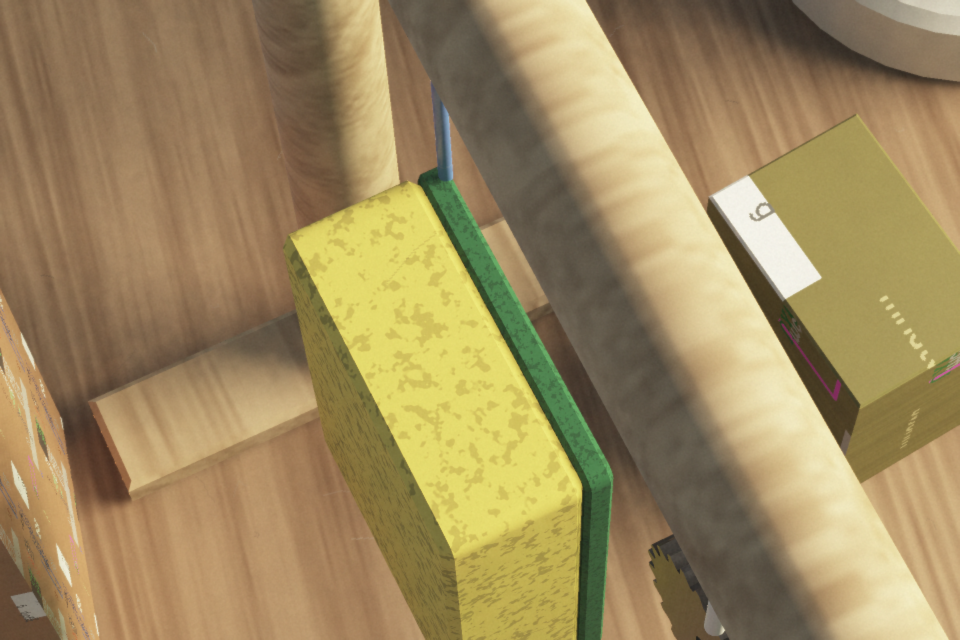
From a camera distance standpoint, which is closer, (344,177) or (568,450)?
(568,450)

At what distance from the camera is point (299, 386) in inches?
29.50

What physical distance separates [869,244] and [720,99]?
113 mm

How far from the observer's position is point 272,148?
792mm

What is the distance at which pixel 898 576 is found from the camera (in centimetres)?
36.9

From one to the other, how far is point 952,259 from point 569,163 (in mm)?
322

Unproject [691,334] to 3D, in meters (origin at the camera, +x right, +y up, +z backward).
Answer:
(0.030, -0.002, -0.380)

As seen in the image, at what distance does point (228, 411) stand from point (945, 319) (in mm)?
201

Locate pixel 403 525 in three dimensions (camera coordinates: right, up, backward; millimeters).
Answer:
(-15, -41, -534)

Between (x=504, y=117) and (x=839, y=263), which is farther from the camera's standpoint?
(x=839, y=263)

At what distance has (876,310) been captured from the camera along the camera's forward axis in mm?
688

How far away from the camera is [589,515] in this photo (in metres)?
0.51

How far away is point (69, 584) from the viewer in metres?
0.69

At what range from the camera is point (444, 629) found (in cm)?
54.9

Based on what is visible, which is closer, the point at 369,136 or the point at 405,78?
the point at 369,136

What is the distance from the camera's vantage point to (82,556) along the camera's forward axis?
736 mm

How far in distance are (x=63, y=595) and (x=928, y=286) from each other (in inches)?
9.24
